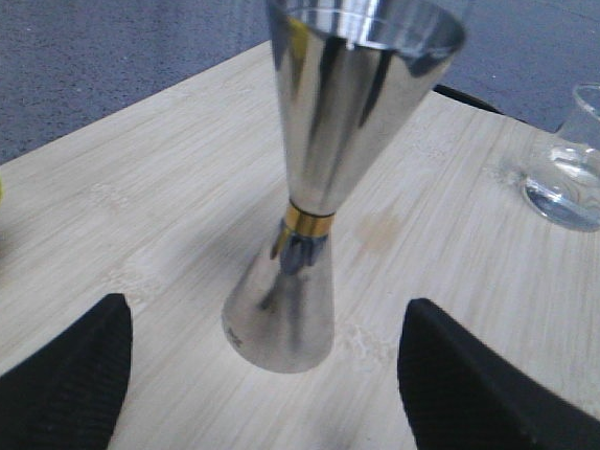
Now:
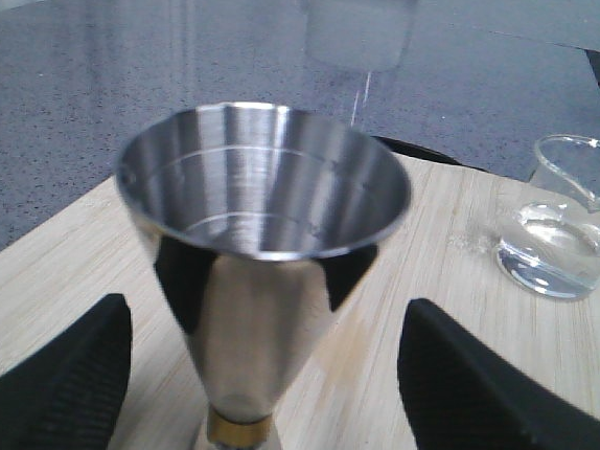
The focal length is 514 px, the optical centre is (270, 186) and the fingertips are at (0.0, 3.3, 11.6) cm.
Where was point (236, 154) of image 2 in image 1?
[339, 17]
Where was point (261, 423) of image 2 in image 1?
[324, 219]
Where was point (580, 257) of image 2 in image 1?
[597, 193]
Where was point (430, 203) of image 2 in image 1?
[469, 140]
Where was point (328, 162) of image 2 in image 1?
[404, 29]
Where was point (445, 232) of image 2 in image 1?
[479, 164]
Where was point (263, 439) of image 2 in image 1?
[323, 235]
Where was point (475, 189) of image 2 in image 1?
[512, 135]
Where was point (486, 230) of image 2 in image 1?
[517, 168]
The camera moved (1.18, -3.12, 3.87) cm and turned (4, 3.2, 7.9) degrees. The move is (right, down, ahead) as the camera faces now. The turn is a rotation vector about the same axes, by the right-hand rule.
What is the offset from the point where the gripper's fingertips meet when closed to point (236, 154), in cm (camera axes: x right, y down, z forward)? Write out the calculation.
Same point in image 1: (339, 17)
Lens distortion: small
Without the rotation = (339, 17) rotated by (-4, -3.2, -7.9) degrees = (288, 51)
Disparity in y = 51 − 154 = -103 px
Pixels from centre = 51 − 186 = -135 px
Depth = (focal length × move down − pixels from centre × move ahead) / disparity = (514 × (-3.12) − (-135) × 3.87) / (-103) = (-1603.68 − (-522.45)) / (-103) = -1081.23 / (-103) = 10.5 cm
Right of the camera = (x − centre x) × depth / focal length = (236 − 270) × 10.5 / 514 = -0.7 cm
Down from the camera = (y − centre y) × depth / focal length = (154 − 186) × 10.5 / 514 = -0.7 cm
Offset = (right, down, depth) − fingertips = (-0.7, -0.7, 10.5) − (0.0, 3.3, 11.6) = (-0.7, -4.0, -1.1) cm
If I closed now, would that point be between the fingertips? no
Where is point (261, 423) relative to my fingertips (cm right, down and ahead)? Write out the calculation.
Same point in image 1: (324, 219)
Lens distortion: small
Without the rotation = (324, 219) rotated by (-4, -3.2, -7.9) degrees = (302, 249)
Disparity in y = 249 − 423 = -174 px
Pixels from centre = 249 − 186 = 63 px
Depth = (focal length × move down − pixels from centre × move ahead) / disparity = (514 × (-3.12) − 63 × 3.87) / (-174) = (-1603.68 − 243.81) / (-174) = -1847.49 / (-174) = 10.6 cm
Right of the camera = (x − centre x) × depth / focal length = (261 − 270) × 10.6 / 514 = -0.2 cm
Down from the camera = (y − centre y) × depth / focal length = (423 − 186) × 10.6 / 514 = 4.9 cm
Offset = (right, down, depth) − fingertips = (-0.2, 4.9, 10.6) − (0.0, 3.3, 11.6) = (-0.2, 1.6, -1.0) cm
If I closed now, would that point be between the fingertips? maybe
